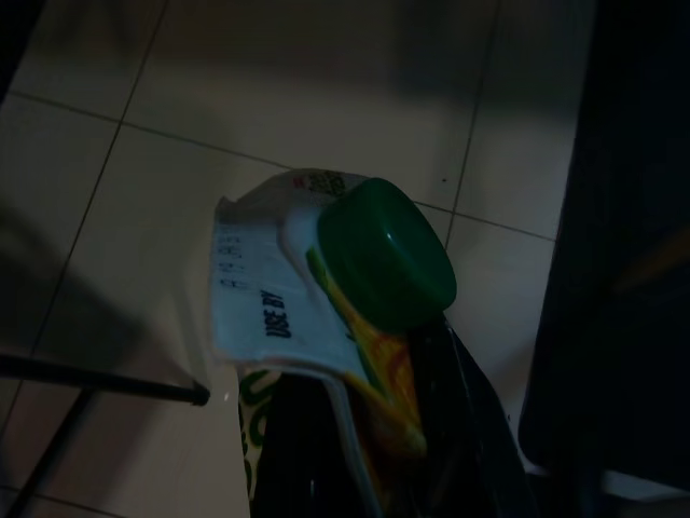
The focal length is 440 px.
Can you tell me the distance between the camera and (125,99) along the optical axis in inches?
30.37

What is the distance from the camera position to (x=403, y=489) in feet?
0.212

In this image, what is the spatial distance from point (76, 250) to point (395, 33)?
66.7 cm

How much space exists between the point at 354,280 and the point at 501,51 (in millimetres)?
885

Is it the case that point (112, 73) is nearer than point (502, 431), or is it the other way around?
point (502, 431)

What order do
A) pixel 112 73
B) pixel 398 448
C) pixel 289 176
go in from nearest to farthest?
pixel 398 448
pixel 289 176
pixel 112 73

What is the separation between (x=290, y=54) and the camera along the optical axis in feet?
2.636

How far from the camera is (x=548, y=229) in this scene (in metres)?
0.724

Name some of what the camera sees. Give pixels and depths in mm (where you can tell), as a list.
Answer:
- carton [325,325]: 63 mm
- tiled floor [130,183]
- green cap [385,254]: 66 mm

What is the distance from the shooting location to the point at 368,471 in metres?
0.062

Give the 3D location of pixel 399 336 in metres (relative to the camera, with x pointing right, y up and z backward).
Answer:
(0.009, -0.013, -0.074)

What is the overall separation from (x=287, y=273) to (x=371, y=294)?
13 mm

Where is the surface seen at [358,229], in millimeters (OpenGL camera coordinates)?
(2, 4, -69)

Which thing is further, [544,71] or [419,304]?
[544,71]

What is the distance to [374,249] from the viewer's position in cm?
6.7

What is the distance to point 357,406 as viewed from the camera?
6.3 cm

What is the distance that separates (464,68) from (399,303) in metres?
0.839

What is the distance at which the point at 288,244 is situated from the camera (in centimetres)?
7.1
